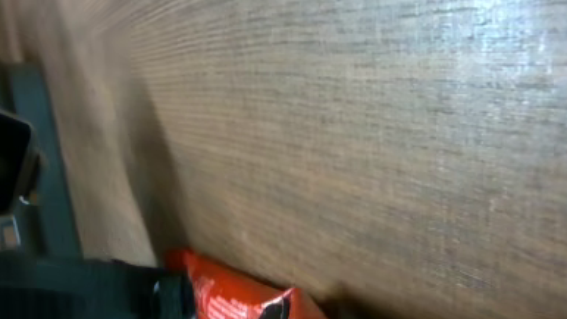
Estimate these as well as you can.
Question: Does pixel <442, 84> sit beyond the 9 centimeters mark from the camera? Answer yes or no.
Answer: No

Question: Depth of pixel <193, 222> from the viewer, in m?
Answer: 0.166

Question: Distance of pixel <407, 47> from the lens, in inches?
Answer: 2.7

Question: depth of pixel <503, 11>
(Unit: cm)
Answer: 5.5

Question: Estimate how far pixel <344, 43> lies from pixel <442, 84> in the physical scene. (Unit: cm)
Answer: 2.2

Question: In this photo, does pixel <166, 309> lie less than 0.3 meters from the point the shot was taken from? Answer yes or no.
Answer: Yes

